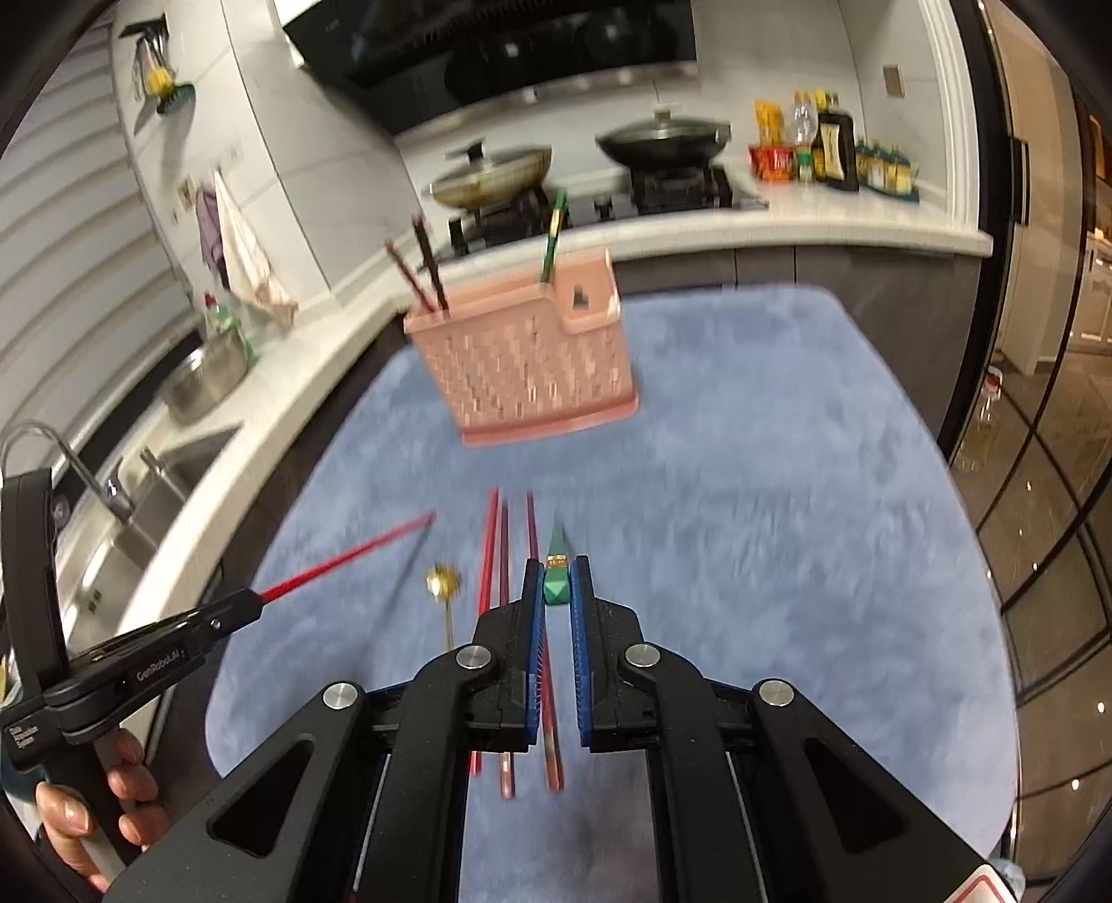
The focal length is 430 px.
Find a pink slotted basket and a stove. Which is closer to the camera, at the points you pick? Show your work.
Pink slotted basket: at (522, 362), depth ~ 36.6 cm
Stove: at (681, 189), depth ~ 79.7 cm
Compare the depths: 36.6 < 79.7
Answer: pink slotted basket
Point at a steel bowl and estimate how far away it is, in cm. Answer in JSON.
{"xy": [206, 377], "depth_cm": 65.1}
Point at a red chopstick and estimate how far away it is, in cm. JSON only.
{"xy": [426, 519], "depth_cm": 38.4}
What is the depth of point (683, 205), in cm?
73.5
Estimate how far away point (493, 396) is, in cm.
39.7
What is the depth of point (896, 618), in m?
0.204
